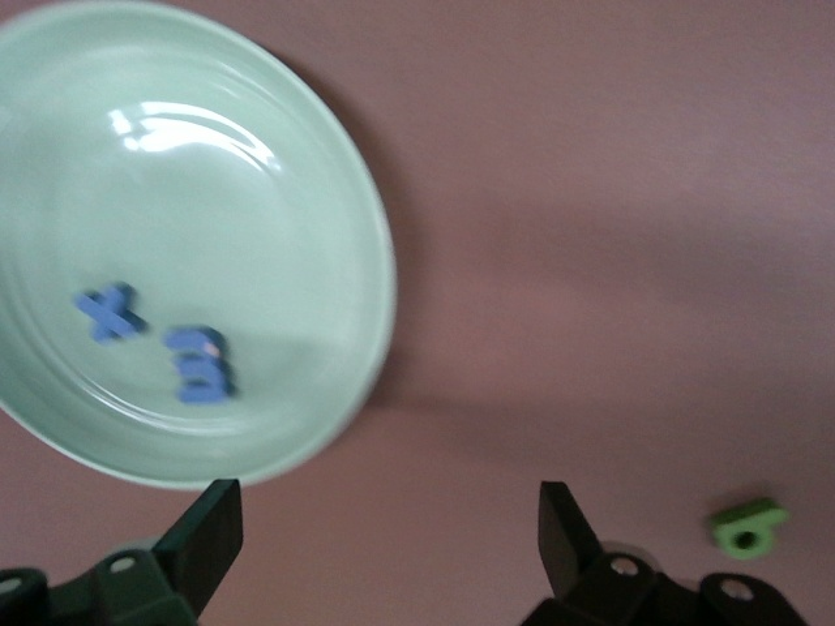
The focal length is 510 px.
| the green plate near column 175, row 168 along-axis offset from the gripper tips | 6cm |
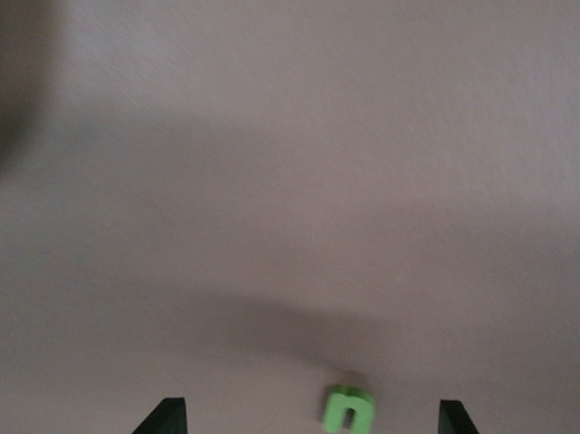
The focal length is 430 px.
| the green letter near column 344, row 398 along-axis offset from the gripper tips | 5cm |
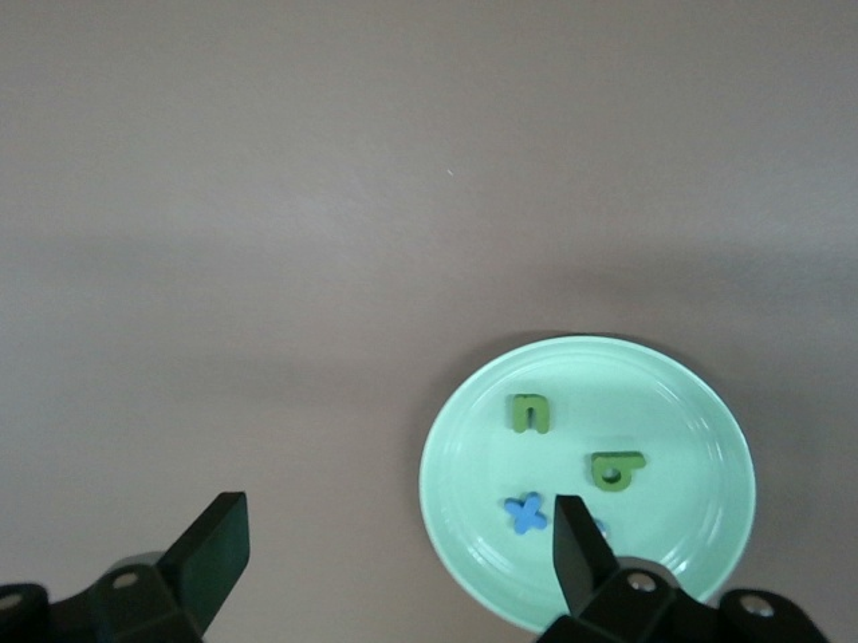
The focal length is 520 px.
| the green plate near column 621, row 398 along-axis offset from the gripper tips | 16cm |
